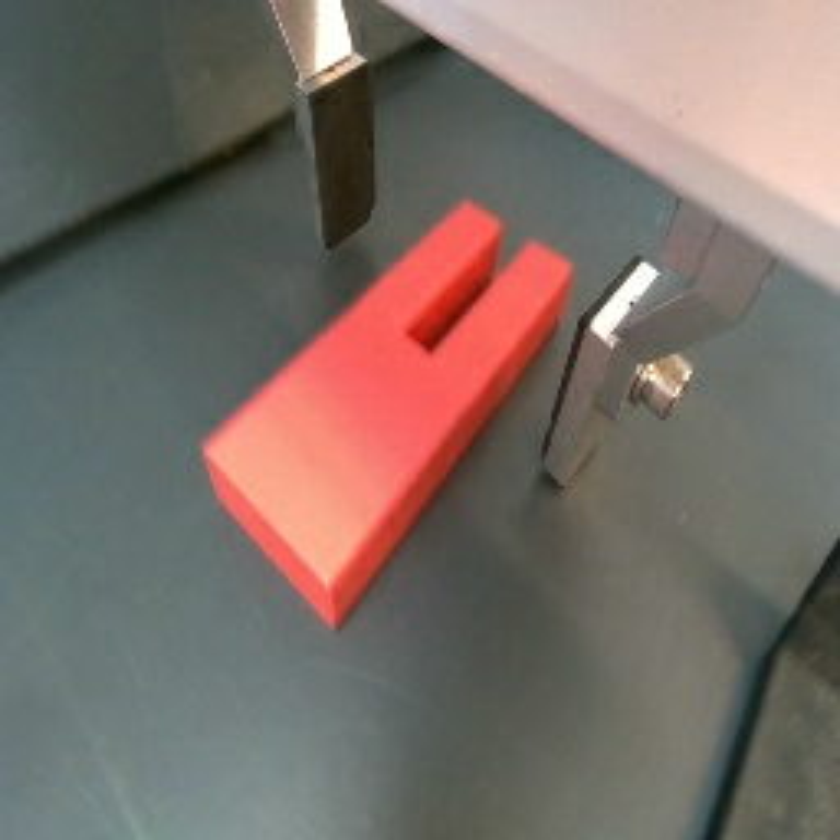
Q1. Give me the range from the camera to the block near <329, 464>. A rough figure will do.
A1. around 11 cm

